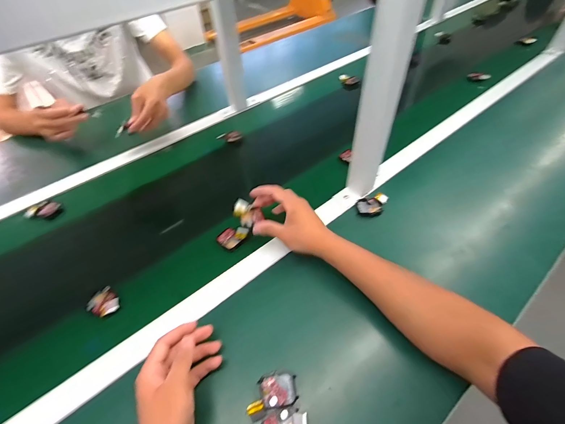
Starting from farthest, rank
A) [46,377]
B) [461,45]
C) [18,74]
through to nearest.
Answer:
[461,45], [46,377], [18,74]

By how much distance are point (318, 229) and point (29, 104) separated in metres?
1.26

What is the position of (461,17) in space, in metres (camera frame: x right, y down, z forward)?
(0.650, -0.706, 1.052)

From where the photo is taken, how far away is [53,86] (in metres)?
0.83

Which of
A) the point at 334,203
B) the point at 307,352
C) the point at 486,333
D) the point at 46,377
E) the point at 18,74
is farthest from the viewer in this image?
the point at 46,377

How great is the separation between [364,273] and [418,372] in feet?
0.44

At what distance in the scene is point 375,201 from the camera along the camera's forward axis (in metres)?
0.55

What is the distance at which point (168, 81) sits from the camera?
71.0 centimetres

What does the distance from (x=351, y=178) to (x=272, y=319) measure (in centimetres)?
29.8

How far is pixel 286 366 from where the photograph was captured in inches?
14.99

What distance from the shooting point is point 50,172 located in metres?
0.75

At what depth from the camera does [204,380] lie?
0.37m

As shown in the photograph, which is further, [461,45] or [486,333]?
[461,45]

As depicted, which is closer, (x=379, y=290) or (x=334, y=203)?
(x=379, y=290)

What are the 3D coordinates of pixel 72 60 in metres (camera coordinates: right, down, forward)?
(-0.569, -0.411, 0.787)

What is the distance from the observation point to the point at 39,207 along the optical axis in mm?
576

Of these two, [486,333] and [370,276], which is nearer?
[486,333]

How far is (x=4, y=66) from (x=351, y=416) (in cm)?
107.6

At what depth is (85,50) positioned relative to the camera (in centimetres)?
79.0

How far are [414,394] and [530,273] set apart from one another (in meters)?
0.30

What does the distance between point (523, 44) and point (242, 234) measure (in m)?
1.12

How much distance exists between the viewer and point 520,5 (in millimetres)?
1890

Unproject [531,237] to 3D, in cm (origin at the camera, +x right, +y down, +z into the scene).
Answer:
(42.7, 4.3, 49.9)
